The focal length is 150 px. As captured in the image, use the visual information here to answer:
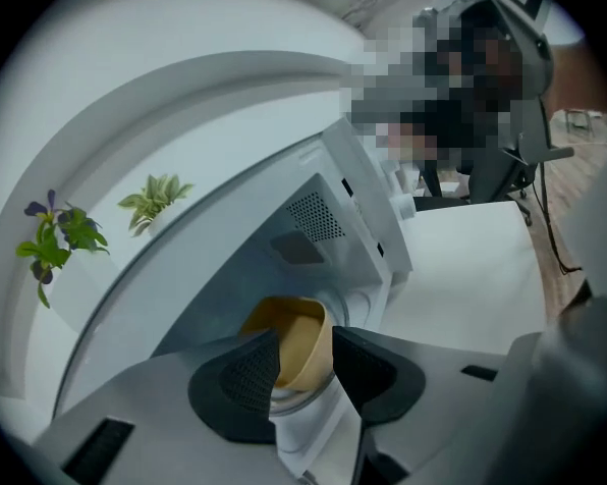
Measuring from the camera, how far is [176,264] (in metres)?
0.059

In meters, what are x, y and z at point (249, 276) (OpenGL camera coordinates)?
(-0.122, -0.075, -0.327)

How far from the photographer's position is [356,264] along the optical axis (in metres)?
0.206

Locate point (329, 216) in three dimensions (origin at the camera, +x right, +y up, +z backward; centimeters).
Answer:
(3.0, 3.0, -17.3)

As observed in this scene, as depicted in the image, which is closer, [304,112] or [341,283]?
[341,283]

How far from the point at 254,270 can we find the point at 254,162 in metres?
0.278

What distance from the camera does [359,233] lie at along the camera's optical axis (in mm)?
172

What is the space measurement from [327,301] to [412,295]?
0.452 feet

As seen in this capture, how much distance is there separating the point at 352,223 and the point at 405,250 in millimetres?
105

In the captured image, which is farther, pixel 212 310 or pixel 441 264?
pixel 212 310

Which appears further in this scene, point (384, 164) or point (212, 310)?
point (212, 310)

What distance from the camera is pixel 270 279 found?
0.350 metres

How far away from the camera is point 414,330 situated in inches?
6.43

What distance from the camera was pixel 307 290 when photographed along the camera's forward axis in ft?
0.951

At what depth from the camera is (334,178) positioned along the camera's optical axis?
0.155 meters

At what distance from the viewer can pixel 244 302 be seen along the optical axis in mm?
318

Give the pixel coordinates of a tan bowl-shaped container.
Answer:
(292, 339)

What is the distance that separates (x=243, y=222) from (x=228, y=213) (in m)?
0.010

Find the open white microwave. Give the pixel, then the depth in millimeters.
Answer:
(327, 224), 184 millimeters
